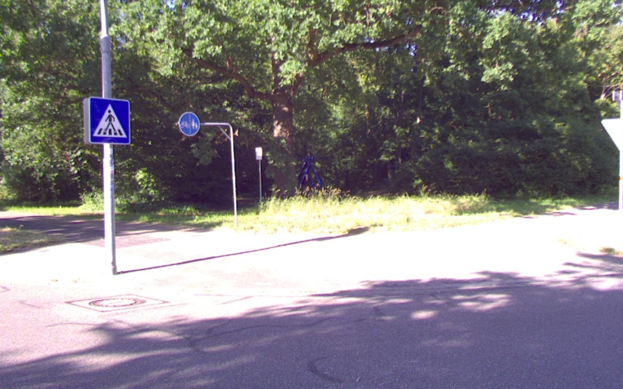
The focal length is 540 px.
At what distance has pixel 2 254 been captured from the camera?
1138 cm

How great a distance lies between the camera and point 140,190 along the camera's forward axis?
2202cm

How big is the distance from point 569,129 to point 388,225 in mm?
17810

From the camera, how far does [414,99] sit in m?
41.6

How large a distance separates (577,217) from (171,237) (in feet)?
43.1

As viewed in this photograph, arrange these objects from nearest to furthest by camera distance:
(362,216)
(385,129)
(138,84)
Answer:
(362,216) → (138,84) → (385,129)

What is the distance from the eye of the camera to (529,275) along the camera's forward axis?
911 centimetres

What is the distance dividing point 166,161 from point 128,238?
8157mm

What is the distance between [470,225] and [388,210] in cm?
381

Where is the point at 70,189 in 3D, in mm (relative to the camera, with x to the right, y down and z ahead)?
(-13742, -245, 29616)

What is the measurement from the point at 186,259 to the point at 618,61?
127 ft

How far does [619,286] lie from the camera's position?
810 centimetres

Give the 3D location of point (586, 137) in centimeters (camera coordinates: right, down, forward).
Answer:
(1333, -275, 2730)

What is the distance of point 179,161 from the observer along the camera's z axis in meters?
20.7

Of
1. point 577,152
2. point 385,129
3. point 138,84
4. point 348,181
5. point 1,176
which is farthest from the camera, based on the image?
point 348,181

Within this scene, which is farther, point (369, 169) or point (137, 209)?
point (369, 169)

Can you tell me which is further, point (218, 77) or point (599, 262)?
point (218, 77)

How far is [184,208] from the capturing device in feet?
72.1

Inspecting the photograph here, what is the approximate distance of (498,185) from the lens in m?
27.4

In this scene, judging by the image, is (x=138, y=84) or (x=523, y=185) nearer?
(x=138, y=84)

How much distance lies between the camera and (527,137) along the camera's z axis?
95.7ft

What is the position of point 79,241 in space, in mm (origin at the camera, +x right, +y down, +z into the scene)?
(-5809, 1150, 13088)

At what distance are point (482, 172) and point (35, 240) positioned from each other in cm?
2119
